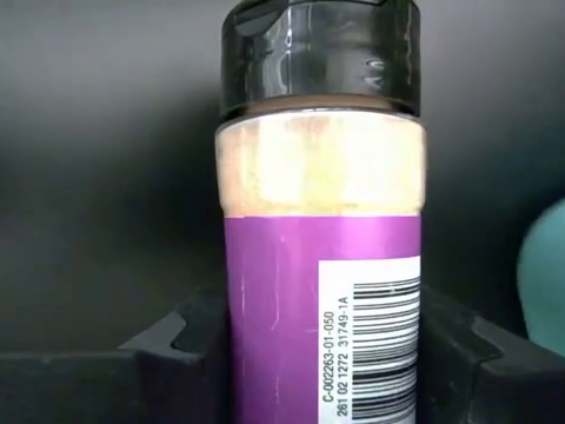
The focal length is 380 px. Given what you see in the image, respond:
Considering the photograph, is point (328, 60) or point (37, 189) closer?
point (328, 60)

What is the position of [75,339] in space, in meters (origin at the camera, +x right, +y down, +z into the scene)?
(-0.083, 0.051, 0.147)

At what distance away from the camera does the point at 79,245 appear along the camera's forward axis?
14.0 cm

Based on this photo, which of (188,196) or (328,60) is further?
(188,196)

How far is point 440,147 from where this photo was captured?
16.4 centimetres

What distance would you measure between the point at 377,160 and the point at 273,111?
0.02 meters

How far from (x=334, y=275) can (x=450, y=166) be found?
4.65 inches

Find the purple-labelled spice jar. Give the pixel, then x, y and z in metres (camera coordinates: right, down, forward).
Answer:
(321, 212), at (0.007, 0.000, 0.071)

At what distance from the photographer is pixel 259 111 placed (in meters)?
0.08

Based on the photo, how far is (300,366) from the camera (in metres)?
0.07

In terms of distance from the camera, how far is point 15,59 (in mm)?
122

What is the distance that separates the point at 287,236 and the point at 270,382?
29 millimetres

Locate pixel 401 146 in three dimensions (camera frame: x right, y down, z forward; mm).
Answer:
(23, -13, 75)

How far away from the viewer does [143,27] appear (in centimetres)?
12.8

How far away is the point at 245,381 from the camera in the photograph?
7.5 centimetres

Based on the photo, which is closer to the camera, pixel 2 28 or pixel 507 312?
pixel 2 28

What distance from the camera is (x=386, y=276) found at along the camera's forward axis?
0.07 m
